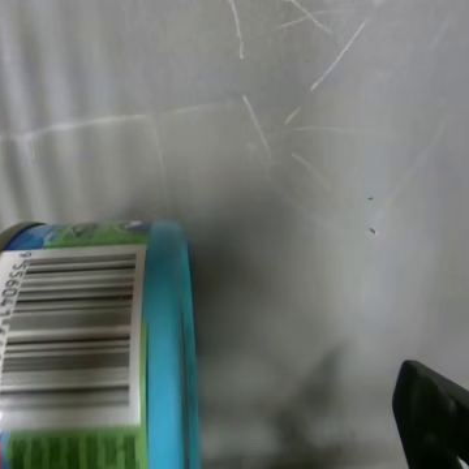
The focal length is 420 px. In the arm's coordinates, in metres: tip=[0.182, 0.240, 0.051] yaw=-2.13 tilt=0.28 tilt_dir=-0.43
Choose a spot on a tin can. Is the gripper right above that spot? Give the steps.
Tin can: at (65, 392)
Where the gripper would land: (200, 322)
Gap right in the image: about -0.018 m
Gap up in the image: about 0.016 m (as if seen from straight overhead; perspective puts the point's pixel below the landing spot)
Image right, in the arm's axes = (cos(yaw), sin(yaw)) = (cos(-2.13), sin(-2.13)) = (-0.531, -0.848)
Image up, in the arm's axes = (-sin(yaw), cos(yaw)) = (0.848, -0.531)
Move = gap right * image right + gap up * image up = -0.018 * (-0.531, -0.848) + 0.016 * (0.848, -0.531) = (0.023, 0.007) m
Goal = tip + move = (0.182, 0.240) + (0.023, 0.007) = (0.205, 0.247) m
Length of the move = sqrt(0.023^2 + 0.007^2) = 0.024 m
Lined up (within 0.02 m)? 0.024 >= 0.02, so no
